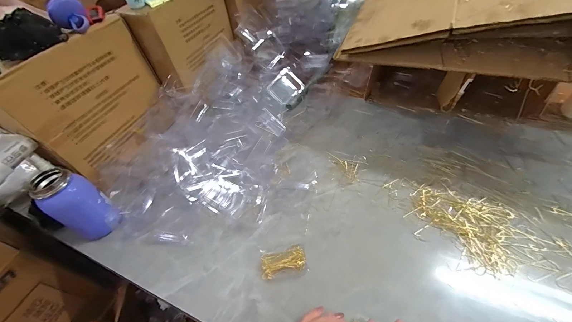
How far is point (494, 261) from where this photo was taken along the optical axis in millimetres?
364

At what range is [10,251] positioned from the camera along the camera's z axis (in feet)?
1.571

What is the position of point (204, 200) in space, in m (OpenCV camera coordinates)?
(-0.166, 0.080, 0.497)

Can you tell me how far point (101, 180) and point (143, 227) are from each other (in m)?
0.160

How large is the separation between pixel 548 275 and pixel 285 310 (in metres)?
0.376

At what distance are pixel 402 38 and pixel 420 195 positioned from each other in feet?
0.892

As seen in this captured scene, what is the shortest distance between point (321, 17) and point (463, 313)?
0.834m

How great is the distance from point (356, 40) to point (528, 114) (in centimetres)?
44.1

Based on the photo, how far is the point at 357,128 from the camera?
60.0cm

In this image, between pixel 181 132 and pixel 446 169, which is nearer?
pixel 446 169

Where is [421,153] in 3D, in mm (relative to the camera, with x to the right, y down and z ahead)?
(290, -16, 524)

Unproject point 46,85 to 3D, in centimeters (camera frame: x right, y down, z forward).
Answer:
(-41.7, -13.1, 42.8)

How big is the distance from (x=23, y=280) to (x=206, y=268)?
434 mm

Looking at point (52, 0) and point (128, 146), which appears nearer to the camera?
point (52, 0)

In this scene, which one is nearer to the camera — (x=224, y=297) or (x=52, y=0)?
(x=224, y=297)

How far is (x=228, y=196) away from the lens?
0.493 meters

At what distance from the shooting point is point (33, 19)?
0.409 m

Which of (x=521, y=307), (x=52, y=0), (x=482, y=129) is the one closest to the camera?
(x=521, y=307)

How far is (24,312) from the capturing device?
20.75 inches

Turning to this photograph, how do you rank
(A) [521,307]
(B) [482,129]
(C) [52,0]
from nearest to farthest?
(A) [521,307] → (C) [52,0] → (B) [482,129]

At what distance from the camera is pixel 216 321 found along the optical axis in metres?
0.357

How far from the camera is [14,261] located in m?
0.493

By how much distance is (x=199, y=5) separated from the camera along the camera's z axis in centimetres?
63.7
